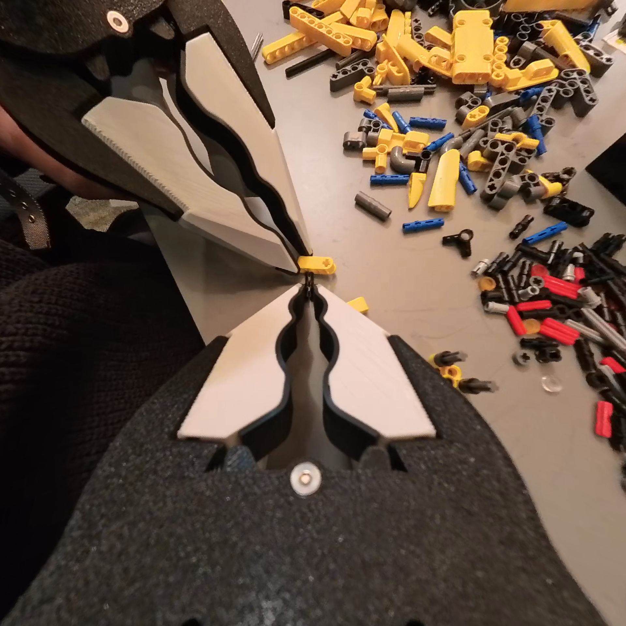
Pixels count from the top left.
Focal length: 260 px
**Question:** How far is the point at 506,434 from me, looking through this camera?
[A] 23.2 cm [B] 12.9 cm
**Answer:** [B]

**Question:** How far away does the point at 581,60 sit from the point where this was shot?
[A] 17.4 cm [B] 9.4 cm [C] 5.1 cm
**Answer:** [A]

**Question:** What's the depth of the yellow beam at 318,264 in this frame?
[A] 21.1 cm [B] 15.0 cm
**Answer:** [B]

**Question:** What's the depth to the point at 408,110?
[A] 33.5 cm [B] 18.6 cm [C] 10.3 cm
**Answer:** [B]

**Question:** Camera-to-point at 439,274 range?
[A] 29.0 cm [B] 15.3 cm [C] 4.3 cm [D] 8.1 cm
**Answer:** [B]

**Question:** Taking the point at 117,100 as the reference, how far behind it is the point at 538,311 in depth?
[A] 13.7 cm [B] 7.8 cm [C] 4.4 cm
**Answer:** [C]

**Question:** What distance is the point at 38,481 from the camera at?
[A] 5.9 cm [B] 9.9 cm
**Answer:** [B]

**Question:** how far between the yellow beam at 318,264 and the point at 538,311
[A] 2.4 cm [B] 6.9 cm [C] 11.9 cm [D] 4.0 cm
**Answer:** [C]

